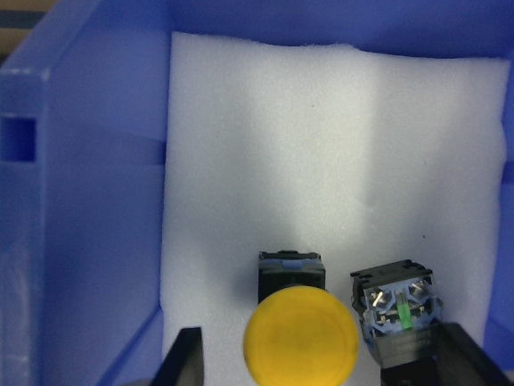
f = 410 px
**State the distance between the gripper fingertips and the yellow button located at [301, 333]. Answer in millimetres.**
Looks like 30 mm.

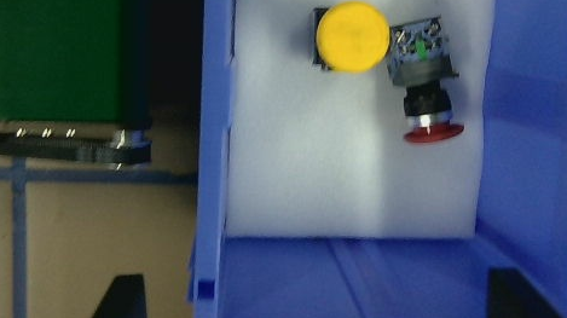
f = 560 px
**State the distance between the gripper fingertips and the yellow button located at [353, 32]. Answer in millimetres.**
Looks like 159 mm.

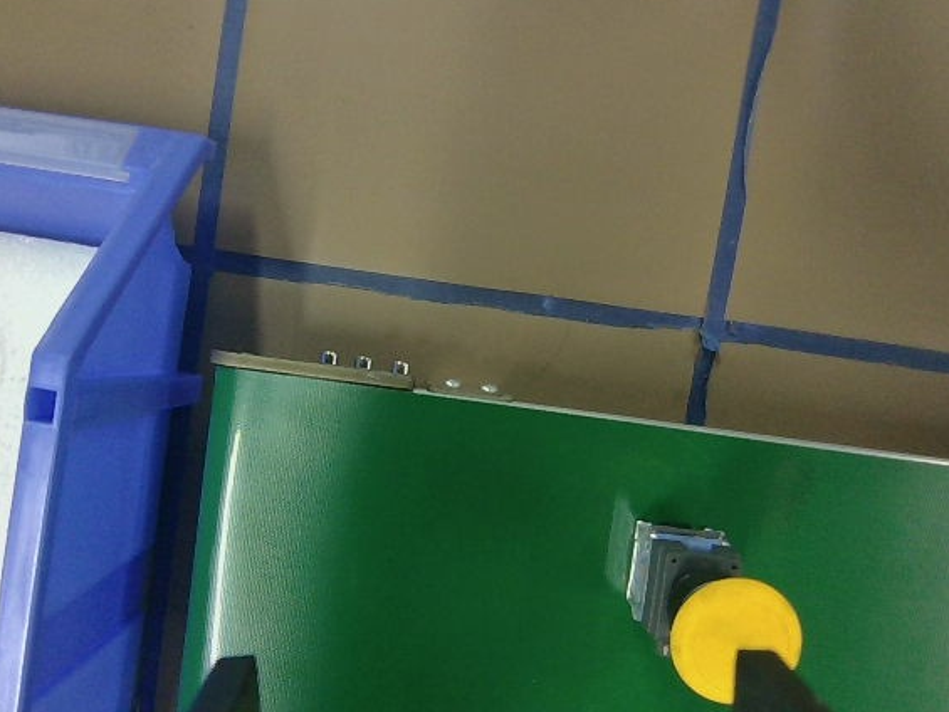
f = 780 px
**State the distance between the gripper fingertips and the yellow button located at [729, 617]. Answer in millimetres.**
Looks like 111 mm.

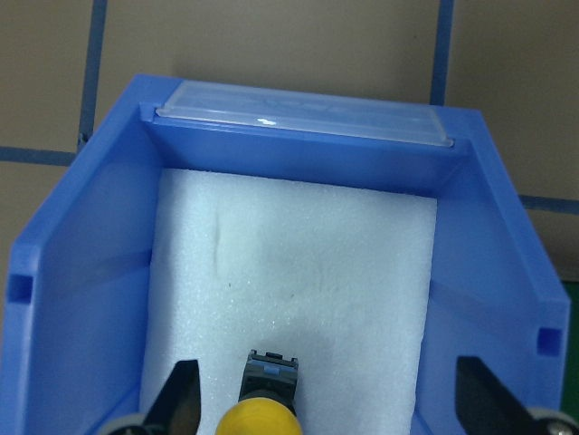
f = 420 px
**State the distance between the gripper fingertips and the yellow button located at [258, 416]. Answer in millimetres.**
Looks like 42 mm.

